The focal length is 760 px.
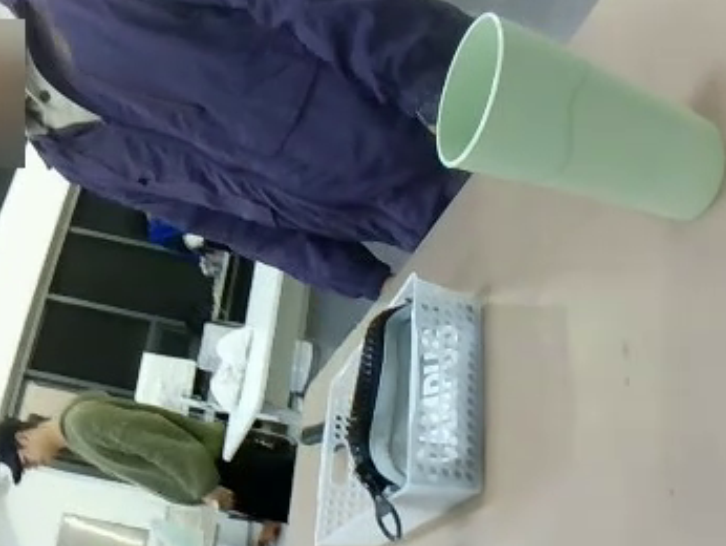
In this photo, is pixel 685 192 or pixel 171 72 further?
pixel 171 72

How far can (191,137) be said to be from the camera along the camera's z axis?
834mm

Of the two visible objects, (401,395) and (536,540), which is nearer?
(536,540)

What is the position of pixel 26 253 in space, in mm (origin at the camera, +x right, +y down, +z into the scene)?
(-2330, -175, 4971)

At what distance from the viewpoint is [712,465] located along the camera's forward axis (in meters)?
0.372

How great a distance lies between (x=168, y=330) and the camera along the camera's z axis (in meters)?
5.390

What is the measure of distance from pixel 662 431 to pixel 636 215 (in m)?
0.149

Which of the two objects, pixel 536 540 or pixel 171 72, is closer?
pixel 536 540

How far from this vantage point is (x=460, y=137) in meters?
0.429

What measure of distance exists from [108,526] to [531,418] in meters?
4.776

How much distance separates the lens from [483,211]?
0.744m

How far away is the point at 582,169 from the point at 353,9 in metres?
0.390

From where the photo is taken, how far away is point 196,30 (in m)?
0.763

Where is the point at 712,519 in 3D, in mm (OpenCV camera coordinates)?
(187, 123, 359)

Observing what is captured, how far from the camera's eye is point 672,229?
0.451 m

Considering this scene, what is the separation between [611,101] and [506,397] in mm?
298

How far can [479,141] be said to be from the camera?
1.234 ft
